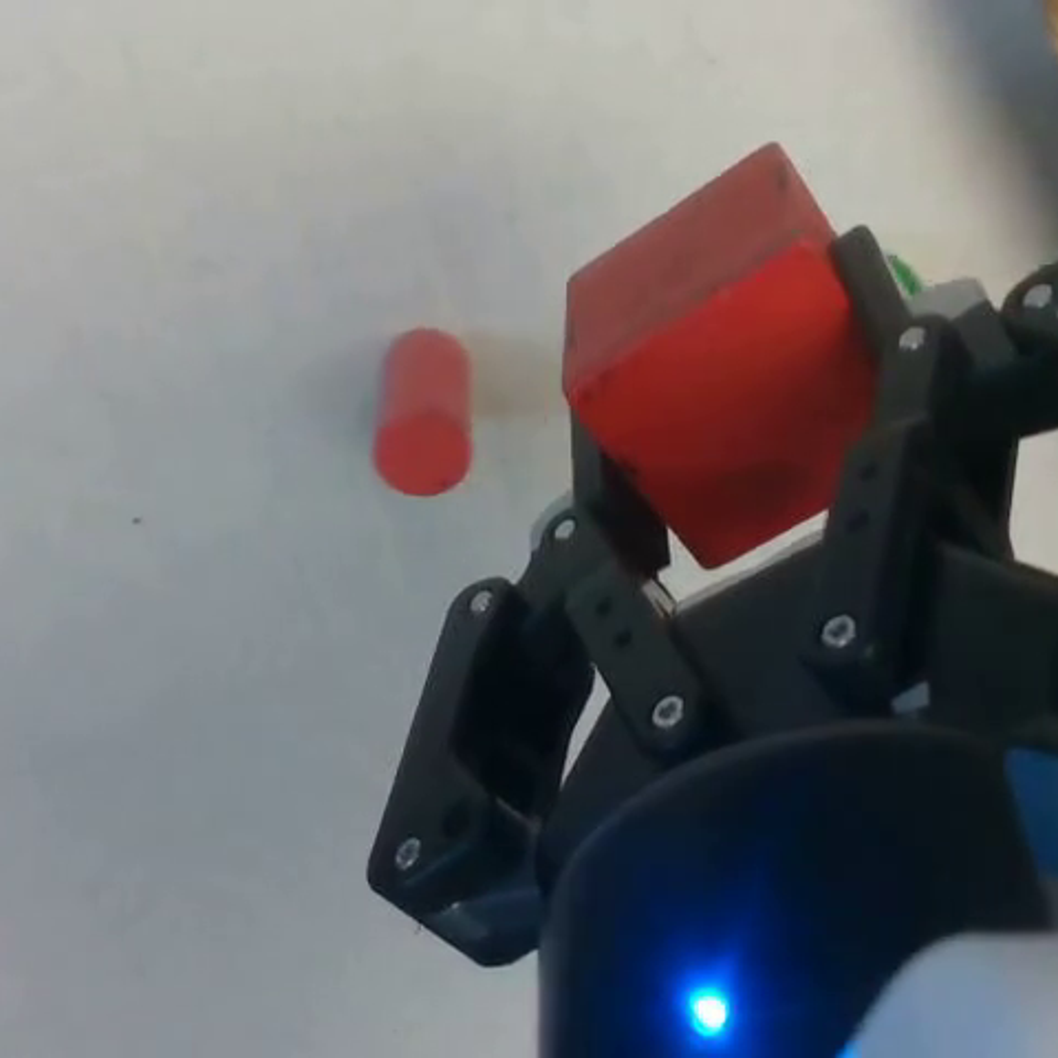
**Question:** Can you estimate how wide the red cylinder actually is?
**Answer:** Approximately 2.6 cm.

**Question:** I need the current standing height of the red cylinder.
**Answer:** It stands 6.0 cm high.

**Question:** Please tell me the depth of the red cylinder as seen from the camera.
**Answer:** Somewhere near 38.3 cm.

